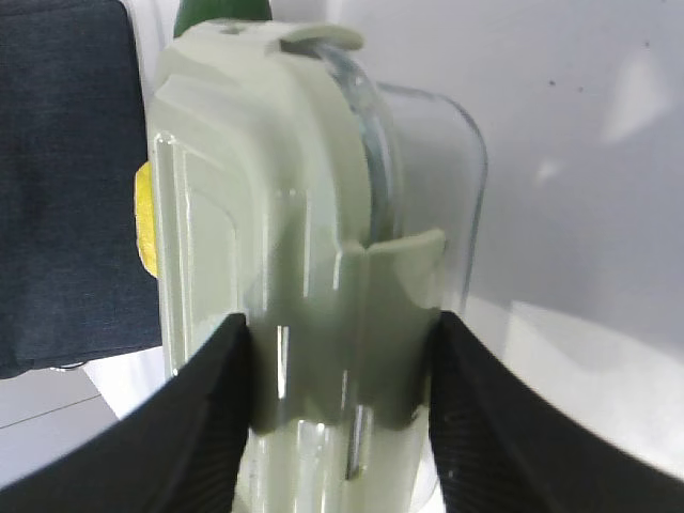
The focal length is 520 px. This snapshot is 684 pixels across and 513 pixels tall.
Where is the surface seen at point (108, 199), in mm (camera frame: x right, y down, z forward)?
(-146, -23, 326)

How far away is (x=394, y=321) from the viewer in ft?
0.294

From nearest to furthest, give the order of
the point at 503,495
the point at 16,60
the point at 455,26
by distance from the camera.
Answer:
the point at 503,495 → the point at 455,26 → the point at 16,60

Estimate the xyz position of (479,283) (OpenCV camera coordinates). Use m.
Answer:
(0.037, 0.013, 0.144)

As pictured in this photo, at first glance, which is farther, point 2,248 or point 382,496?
point 2,248

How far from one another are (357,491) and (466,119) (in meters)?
0.092

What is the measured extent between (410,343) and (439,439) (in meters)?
0.025

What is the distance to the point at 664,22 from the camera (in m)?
0.098

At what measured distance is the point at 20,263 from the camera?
30.2 centimetres

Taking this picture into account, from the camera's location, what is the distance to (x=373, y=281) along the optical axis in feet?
0.275

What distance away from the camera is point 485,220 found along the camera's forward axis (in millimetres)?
139

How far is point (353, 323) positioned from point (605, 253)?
63 millimetres

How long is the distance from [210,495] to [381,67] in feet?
0.409

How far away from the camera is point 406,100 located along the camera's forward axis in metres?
0.150

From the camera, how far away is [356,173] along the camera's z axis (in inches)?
3.32

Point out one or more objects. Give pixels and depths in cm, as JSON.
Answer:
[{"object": "lunch box", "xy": [278, 191], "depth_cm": 8.8}]

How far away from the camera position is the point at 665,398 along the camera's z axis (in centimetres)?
11.0

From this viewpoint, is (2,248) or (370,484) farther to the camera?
(2,248)
